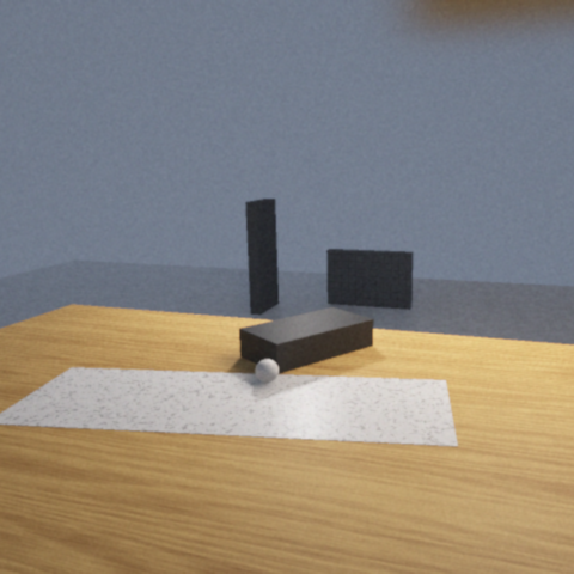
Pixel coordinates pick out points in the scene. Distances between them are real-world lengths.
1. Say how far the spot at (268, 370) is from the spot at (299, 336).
107 mm
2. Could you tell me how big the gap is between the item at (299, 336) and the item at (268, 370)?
16 mm
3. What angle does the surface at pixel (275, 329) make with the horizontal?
0°
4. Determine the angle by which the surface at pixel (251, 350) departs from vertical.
0°
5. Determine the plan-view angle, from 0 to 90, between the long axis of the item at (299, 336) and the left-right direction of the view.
36°
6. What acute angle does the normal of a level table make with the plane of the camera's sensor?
13°
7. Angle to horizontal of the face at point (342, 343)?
90°
